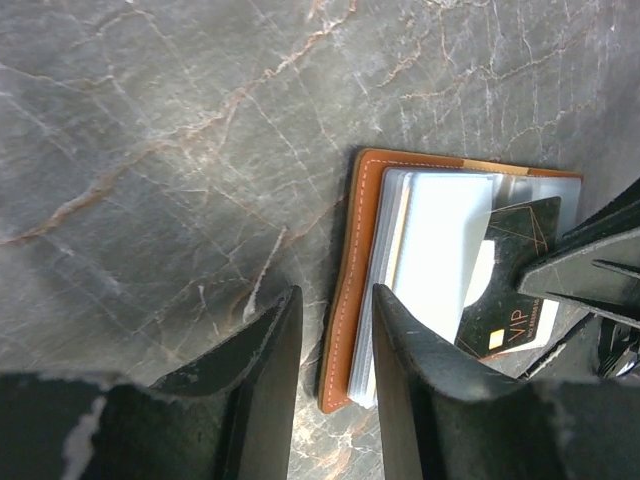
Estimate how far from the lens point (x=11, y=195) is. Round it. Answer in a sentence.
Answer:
It's about 10 cm away.
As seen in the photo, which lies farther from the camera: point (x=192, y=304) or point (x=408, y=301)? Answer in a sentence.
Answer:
I think point (x=408, y=301).
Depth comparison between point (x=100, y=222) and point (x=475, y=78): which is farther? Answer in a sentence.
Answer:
Point (x=475, y=78) is further away.
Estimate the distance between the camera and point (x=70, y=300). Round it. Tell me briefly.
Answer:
Somewhere near 11 cm.
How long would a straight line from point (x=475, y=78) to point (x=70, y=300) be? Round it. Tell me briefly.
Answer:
Somewhere around 16 cm.
